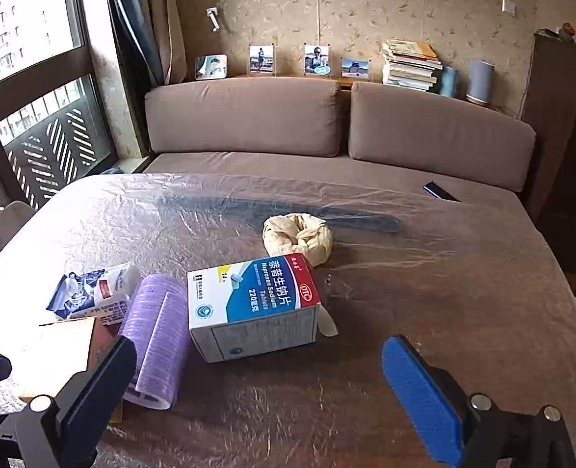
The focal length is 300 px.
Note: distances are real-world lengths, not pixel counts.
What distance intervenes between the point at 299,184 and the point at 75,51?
1.444m

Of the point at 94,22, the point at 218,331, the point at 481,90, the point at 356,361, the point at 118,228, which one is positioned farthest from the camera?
the point at 481,90

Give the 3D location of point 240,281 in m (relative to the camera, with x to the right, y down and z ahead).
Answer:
(-0.029, 0.029, 0.182)

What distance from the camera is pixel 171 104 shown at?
1294 millimetres

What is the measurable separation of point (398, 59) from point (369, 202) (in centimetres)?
122.6

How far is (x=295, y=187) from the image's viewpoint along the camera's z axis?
349 millimetres

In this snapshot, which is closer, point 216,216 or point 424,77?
point 216,216

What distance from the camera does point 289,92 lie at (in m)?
1.194

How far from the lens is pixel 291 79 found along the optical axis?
47.01 inches

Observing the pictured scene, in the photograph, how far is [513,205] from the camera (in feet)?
3.686

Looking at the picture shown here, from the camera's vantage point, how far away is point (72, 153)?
48.63 inches

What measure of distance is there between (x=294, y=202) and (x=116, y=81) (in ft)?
4.591

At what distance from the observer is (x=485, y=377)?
16.7 centimetres

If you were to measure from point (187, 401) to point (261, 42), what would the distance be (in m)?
1.619

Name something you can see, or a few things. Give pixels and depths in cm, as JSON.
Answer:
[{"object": "crumpled rag", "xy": [299, 231], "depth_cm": 25.7}, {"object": "pill box", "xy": [251, 305], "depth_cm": 16.8}]

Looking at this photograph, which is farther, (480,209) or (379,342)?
(480,209)

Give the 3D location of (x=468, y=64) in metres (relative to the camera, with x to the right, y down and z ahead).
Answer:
(0.961, -0.902, 1.190)

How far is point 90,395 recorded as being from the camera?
0.064m
